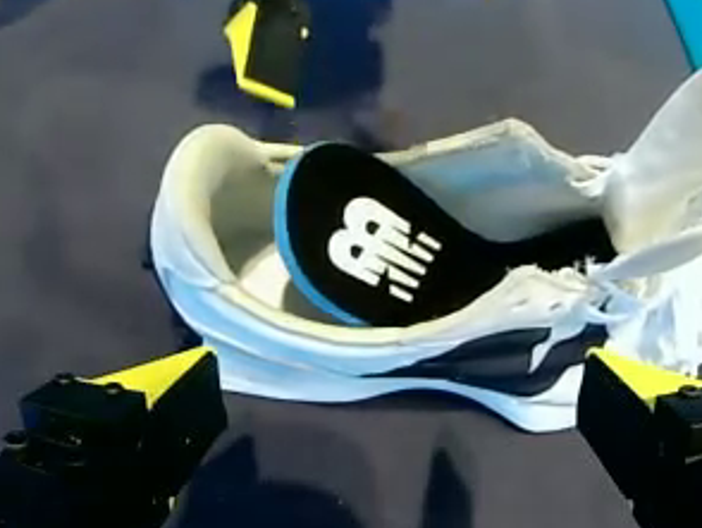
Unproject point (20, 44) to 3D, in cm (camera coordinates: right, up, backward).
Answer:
(-26.3, 15.3, -30.1)

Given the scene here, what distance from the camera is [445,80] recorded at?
31.6 cm

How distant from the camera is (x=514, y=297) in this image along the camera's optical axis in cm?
14.1

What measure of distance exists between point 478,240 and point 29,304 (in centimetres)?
22.9

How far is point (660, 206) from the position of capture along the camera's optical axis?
15.8 cm

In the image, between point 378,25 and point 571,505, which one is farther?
point 378,25

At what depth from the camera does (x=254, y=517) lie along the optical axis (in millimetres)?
206

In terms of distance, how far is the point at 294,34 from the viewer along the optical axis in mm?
170

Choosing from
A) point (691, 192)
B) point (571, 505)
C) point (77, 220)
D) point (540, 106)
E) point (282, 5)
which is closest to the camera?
point (691, 192)

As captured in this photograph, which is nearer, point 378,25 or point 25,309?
point 25,309

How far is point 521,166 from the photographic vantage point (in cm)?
16.8

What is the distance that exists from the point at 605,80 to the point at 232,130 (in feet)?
1.02

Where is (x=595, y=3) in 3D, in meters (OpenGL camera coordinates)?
(0.224, 0.234, -0.376)

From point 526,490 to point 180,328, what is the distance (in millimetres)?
184

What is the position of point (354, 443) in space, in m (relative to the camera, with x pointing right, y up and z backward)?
(0.000, -0.084, -0.224)

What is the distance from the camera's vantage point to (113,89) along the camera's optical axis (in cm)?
29.0

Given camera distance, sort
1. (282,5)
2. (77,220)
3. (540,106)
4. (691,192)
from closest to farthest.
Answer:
(691,192)
(282,5)
(77,220)
(540,106)

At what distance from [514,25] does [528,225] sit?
24.3 cm

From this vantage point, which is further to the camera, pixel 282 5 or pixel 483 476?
pixel 483 476

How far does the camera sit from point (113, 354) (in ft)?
0.75

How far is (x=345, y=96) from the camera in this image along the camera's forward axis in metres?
0.30

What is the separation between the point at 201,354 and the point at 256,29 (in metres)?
0.12

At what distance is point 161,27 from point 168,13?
0.02 metres
